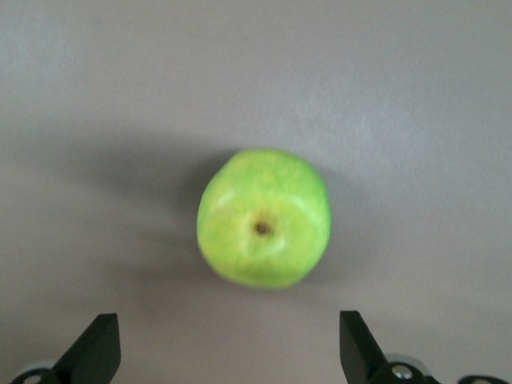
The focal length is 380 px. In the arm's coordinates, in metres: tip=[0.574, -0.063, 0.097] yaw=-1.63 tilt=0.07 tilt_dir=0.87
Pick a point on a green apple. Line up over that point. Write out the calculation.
Green apple: at (264, 222)
Where the gripper would land: (238, 283)
Error right in the picture ≈ 0.015 m
Error up in the picture ≈ 0.036 m
Picture right, in the arm's axes = (cos(yaw), sin(yaw)) = (cos(-1.63), sin(-1.63)) = (-0.059, -0.998)
Picture up, in the arm's axes = (-sin(yaw), cos(yaw)) = (0.998, -0.059)
Move = error right * picture right + error up * picture up = 0.015 * (-0.059, -0.998) + 0.036 * (0.998, -0.059) = (0.035, -0.017) m
Target = tip + move = (0.574, -0.063) + (0.035, -0.017) = (0.609, -0.080) m
Length of the move = sqrt(0.035^2 + (-0.017)^2) = 0.039 m
Lined up to begin with (within 0.02 m)? 0.039 >= 0.02, so no
